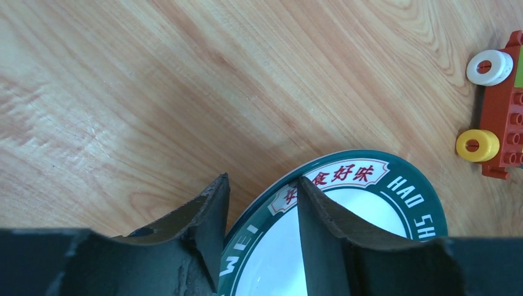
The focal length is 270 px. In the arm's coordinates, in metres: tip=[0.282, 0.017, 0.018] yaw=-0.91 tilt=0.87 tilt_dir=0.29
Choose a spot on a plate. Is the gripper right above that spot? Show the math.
Plate: at (367, 179)
Where the gripper would land: (263, 181)
Gap right in the image ~ 0.074 m
Gap up in the image ~ -0.003 m
Image right, in the arm's axes = (cos(yaw), sin(yaw)) = (cos(-0.91), sin(-0.91)) = (0.614, -0.790)
Image up, in the arm's axes = (-sin(yaw), cos(yaw)) = (0.790, 0.614)
Move = gap right * image right + gap up * image up = 0.074 * (0.614, -0.790) + (-0.003) * (0.790, 0.614) = (0.043, -0.060) m
New position = tip + move = (0.282, 0.017) + (0.043, -0.060) = (0.325, -0.043) m
Length of the move = sqrt(0.043**2 + (-0.060)**2) = 0.074 m
Lined up (within 0.02 m)? 0.074 >= 0.02, so no
